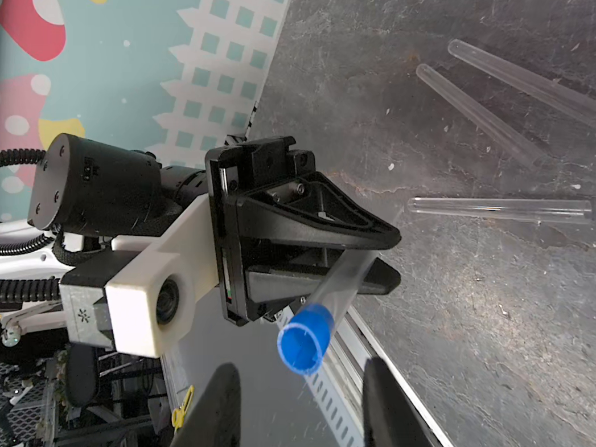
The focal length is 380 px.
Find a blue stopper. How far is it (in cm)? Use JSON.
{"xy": [306, 334], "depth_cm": 13.0}
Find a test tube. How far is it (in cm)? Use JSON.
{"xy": [492, 208], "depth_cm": 31.3}
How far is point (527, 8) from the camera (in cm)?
31.1
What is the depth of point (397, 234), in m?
0.18
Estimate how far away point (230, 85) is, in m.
0.74
